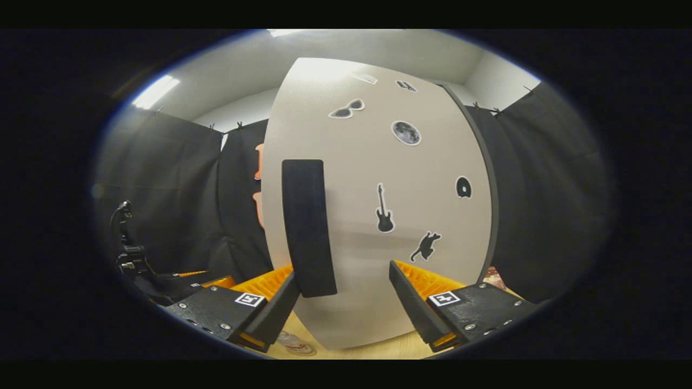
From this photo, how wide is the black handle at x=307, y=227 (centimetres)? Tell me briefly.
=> From the image, the width of the black handle at x=307, y=227 is estimated at 3.3 centimetres.
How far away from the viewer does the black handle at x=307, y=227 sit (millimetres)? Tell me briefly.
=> The camera sees the black handle at x=307, y=227 at a depth of 119 millimetres.
